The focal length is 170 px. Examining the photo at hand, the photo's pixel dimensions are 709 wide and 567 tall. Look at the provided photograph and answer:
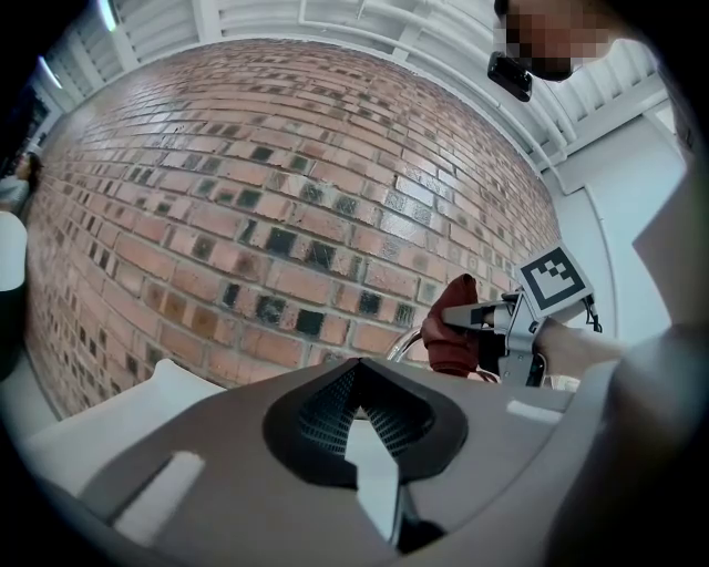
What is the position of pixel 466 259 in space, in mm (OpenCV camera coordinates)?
(298, -57, 396)

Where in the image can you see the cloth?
[451,332]

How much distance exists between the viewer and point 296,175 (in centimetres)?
30.8

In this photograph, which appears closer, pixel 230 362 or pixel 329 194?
pixel 230 362

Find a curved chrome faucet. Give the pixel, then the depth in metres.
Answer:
[401,346], 0.224 metres

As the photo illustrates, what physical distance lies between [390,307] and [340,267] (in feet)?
0.411

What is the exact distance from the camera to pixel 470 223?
42.0 cm

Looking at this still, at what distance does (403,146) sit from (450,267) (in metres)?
0.367

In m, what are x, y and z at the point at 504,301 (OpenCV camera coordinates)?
(0.167, 0.023, 0.149)

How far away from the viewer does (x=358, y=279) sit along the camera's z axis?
0.315 meters

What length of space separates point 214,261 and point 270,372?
8.79 inches

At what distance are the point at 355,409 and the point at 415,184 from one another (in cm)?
47.0

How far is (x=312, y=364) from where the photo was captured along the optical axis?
27.5cm

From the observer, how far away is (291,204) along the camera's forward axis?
0.298 meters

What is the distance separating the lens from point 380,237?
0.337 metres

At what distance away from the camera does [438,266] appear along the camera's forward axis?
0.367 meters

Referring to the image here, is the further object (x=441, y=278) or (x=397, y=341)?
(x=441, y=278)

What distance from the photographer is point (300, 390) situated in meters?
0.067

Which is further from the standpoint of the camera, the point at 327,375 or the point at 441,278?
the point at 441,278
